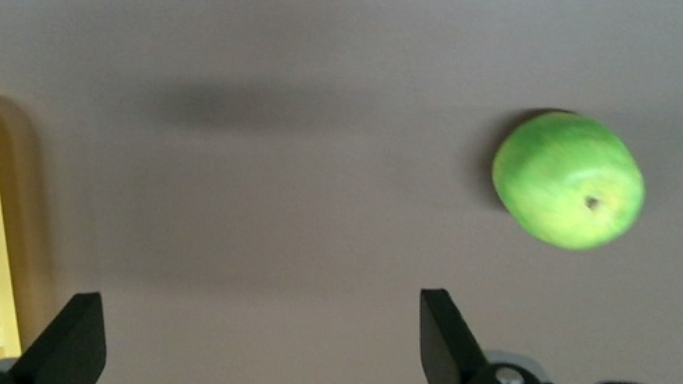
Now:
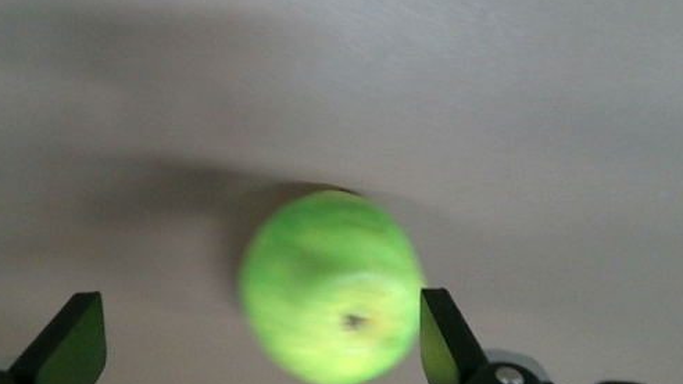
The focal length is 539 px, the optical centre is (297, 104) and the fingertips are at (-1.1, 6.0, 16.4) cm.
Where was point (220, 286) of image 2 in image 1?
[478, 187]
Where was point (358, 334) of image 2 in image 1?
[596, 211]
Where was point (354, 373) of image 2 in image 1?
[595, 238]
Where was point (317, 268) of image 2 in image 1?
[563, 167]
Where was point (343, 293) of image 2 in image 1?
[583, 183]
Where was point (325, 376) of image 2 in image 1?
[575, 241]
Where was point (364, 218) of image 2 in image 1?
[590, 130]
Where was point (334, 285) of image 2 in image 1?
[577, 178]
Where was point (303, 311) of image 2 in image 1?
[555, 196]
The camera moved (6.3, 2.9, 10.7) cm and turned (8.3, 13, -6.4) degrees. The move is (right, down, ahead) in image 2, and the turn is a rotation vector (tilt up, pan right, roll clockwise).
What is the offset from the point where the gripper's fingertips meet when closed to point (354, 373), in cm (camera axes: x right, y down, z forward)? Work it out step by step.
Same point in image 1: (595, 238)
Lens distortion: small
Without the rotation = (595, 238) rotated by (-8.3, -13, 6.4) degrees = (442, 333)
Parallax in x = 442 - 354 = 88 px
Pixels from centre = 442 - 297 = 145 px
Depth = (focal length · move right - pixels from centre · move ahead) / parallax = (539 · 6.3 - 145 · 10.7) / 88 = (3395.7 - 1551.5) / 88 = 1844.2 / 88 = 21.0 cm
Right of the camera = (x - centre x) · depth / focal length = (354 - 297) · 21.0 / 539 = 2.2 cm
Down from the camera = (y - centre y) · depth / focal length = (373 - 104) · 21.0 / 539 = 10.5 cm
Offset = (right, down, depth) - fingertips = (2.2, 10.5, 21.0) - (-1.1, 6.0, 16.4) = (3.3, 4.5, 4.6) cm
Is that point where the fingertips would close? no
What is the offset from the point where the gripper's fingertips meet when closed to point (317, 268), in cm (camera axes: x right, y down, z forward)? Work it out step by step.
Same point in image 1: (563, 167)
Lens distortion: small
Without the rotation = (563, 167) rotated by (-8.3, -13, 6.4) degrees = (417, 262)
Parallax in x = 417 - 317 = 100 px
Pixels from centre = 417 - 297 = 120 px
Depth = (focal length · move right - pixels from centre · move ahead) / parallax = (539 · 6.3 - 120 · 10.7) / 100 = (3395.7 - 1284) / 100 = 2111.7 / 100 = 21.1 cm
Right of the camera = (x - centre x) · depth / focal length = (317 - 297) · 21.1 / 539 = 0.8 cm
Down from the camera = (y - centre y) · depth / focal length = (268 - 104) · 21.1 / 539 = 6.4 cm
Offset = (right, down, depth) - fingertips = (0.8, 6.4, 21.1) - (-1.1, 6.0, 16.4) = (1.9, 0.4, 4.7) cm
Is that point where the fingertips would close? no
